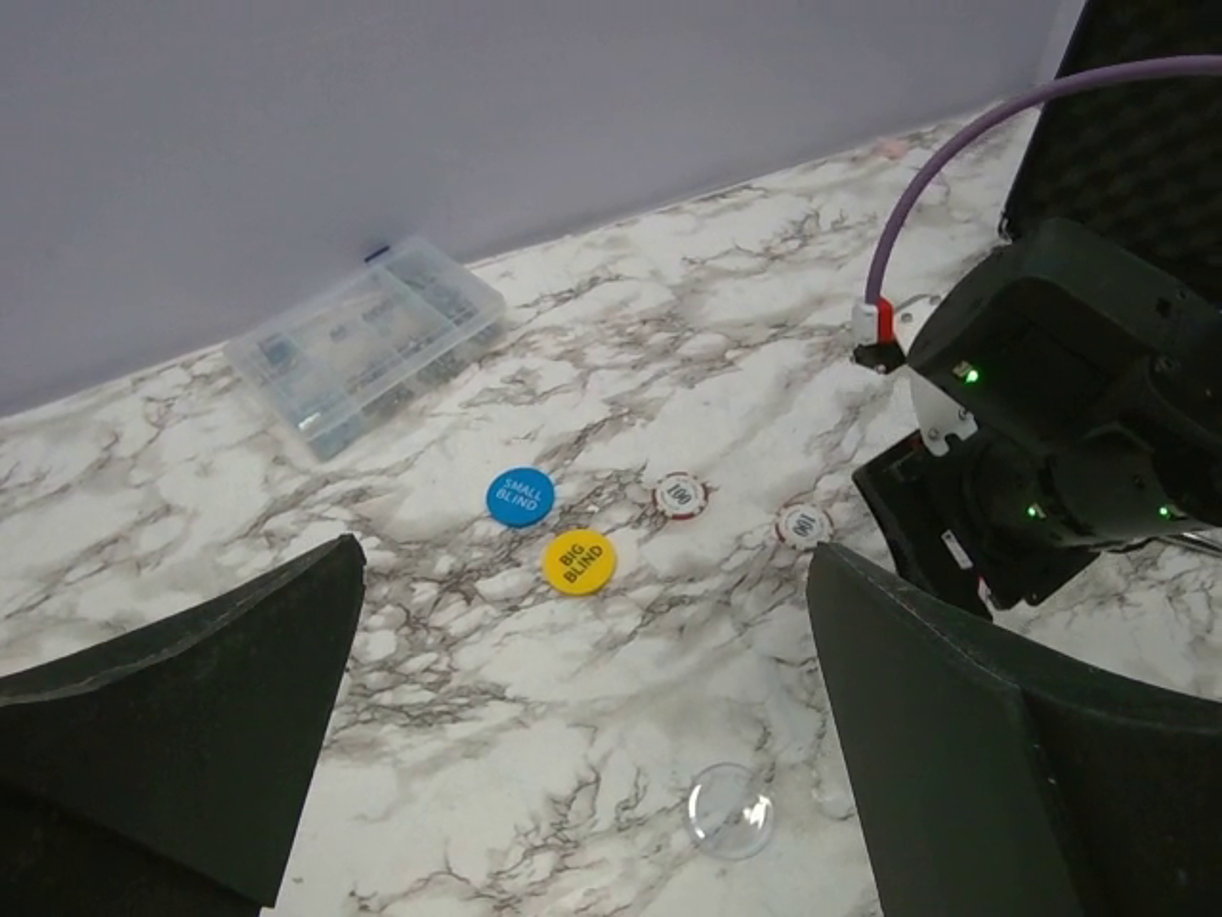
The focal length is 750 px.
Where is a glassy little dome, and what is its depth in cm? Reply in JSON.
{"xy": [730, 812], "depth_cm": 41.7}
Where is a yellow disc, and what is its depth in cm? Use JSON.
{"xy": [577, 562], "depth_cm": 51.4}
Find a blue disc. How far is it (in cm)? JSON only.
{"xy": [518, 497], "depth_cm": 54.9}
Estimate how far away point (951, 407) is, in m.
0.359
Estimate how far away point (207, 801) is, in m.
0.095
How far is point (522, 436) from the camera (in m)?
0.588
